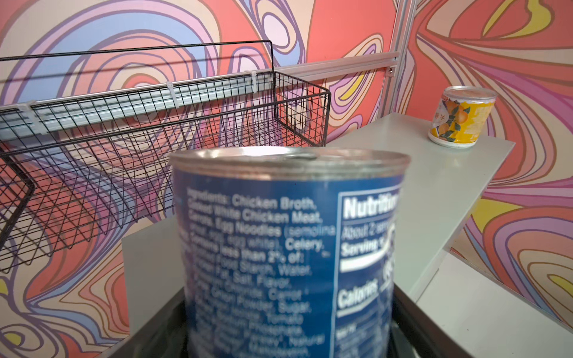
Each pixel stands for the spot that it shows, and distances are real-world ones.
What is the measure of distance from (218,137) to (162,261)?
0.897 feet

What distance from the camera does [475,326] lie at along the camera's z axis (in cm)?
43.2

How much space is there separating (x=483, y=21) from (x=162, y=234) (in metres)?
0.684

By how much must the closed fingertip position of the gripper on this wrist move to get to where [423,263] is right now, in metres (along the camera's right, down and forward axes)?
(0.116, 0.020, 0.078)

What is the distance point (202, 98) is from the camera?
12.60 inches

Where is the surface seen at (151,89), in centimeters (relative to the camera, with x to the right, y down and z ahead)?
(-19.1, -11.3, 27.9)

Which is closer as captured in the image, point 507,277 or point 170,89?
point 170,89

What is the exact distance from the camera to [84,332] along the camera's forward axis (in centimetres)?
40.3

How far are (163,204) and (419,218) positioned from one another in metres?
0.428

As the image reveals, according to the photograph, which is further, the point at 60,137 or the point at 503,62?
the point at 503,62

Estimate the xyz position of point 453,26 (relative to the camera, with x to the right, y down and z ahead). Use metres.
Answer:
(0.381, -0.323, 0.462)

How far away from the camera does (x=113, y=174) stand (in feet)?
1.097

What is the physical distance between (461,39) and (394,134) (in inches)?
12.04

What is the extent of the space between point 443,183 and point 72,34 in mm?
505

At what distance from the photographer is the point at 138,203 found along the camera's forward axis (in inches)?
14.65

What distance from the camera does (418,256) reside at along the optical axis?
6.97 inches

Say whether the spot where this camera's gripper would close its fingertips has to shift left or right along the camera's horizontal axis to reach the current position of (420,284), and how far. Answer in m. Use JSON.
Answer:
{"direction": "right", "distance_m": 0.113}

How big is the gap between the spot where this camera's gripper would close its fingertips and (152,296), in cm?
13.2

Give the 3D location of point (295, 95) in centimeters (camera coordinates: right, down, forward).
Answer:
(1.5, -17.5, 47.2)

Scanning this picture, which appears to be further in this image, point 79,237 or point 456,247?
point 456,247

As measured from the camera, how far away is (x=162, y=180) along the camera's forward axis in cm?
38.0

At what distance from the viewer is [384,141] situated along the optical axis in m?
0.355

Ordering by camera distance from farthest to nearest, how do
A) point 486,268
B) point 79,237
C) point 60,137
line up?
1. point 486,268
2. point 79,237
3. point 60,137

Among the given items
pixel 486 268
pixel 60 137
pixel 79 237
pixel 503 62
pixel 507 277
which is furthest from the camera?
pixel 486 268

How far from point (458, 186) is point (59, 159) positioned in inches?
21.50

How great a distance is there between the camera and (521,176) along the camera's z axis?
445 mm

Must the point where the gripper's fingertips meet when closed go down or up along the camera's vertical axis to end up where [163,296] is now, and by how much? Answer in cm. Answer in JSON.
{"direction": "down", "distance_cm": 3.9}
